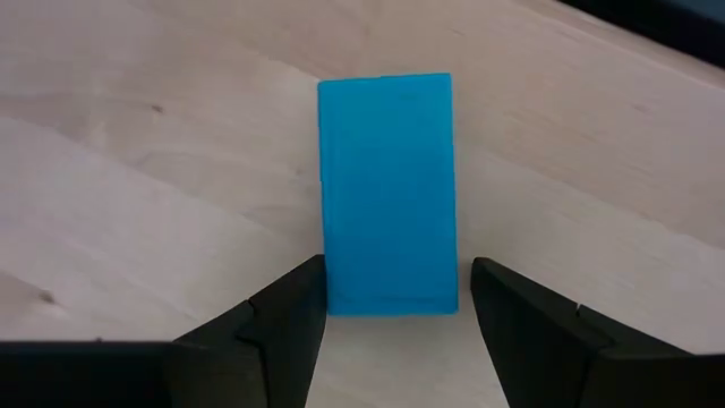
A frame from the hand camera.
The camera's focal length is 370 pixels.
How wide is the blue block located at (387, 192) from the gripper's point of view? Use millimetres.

33 millimetres

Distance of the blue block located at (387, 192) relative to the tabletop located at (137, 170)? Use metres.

0.077 metres

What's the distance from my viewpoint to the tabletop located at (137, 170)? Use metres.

0.110 metres

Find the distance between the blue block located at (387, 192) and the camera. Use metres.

0.090 metres

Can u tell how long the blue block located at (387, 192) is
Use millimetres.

59 millimetres

